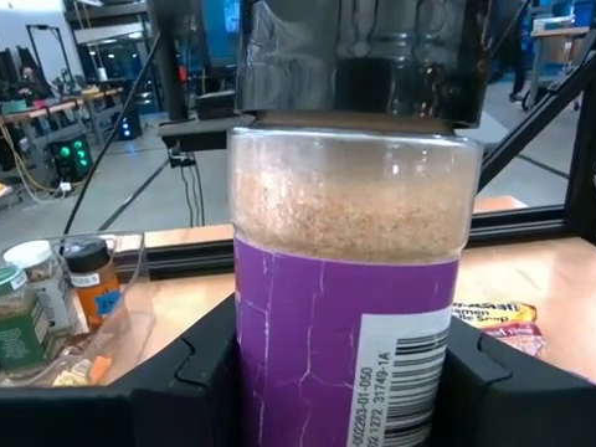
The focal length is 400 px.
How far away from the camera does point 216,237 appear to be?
653 mm

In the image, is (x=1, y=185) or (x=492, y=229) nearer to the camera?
(x=492, y=229)

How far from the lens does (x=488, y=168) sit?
20.66 inches

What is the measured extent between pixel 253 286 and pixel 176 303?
0.467 metres

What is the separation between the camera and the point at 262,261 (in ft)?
0.203

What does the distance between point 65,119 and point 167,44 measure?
4412mm

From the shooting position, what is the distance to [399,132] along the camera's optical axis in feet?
0.186

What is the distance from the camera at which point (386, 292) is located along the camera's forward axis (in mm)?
58

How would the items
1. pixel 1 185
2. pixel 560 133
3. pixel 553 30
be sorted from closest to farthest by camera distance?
pixel 1 185, pixel 560 133, pixel 553 30

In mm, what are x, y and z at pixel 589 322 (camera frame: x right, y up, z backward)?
(285, -97, -406)

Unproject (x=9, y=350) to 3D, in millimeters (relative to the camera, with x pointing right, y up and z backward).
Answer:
(-278, -122, -367)

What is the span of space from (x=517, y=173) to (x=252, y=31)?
3.508 metres

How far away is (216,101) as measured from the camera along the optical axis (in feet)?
3.066

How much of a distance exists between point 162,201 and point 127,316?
3.056 m

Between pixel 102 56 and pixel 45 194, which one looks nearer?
pixel 45 194

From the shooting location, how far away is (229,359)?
2.70 inches

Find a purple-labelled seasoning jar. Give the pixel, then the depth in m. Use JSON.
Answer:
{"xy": [342, 311], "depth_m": 0.059}

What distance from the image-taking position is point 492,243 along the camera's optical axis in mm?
564
